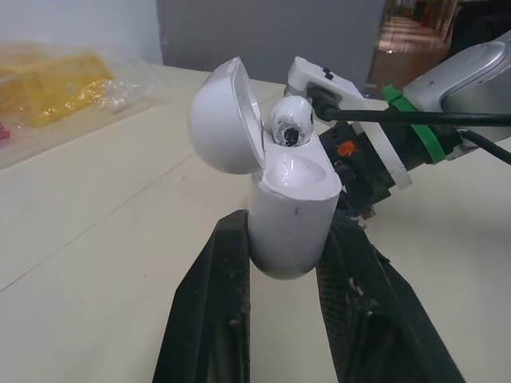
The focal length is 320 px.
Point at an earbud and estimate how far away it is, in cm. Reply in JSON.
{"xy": [291, 116], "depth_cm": 7.9}
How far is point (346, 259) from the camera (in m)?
0.067
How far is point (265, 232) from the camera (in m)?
0.074
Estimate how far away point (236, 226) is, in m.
0.079
